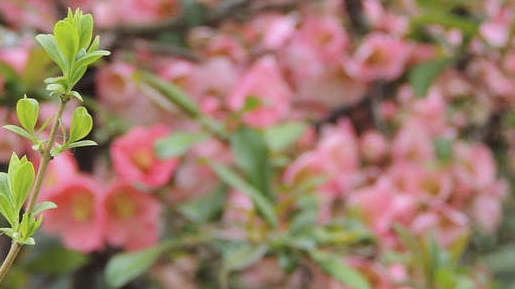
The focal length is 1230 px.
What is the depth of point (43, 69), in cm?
57.1
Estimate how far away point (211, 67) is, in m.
0.63
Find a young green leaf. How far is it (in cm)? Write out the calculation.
Position in the image: (252, 157)
Endpoints: (239, 126), (268, 196)
Apparent size = sqrt((268 - 239)^2 + (196 - 126)^2) = 76 px
True size: about 3.4 cm
Distance from the camera = focal length * true size / apparent size = 1230 * 3.4 / 76 = 55.0 cm
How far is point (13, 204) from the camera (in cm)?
34.7
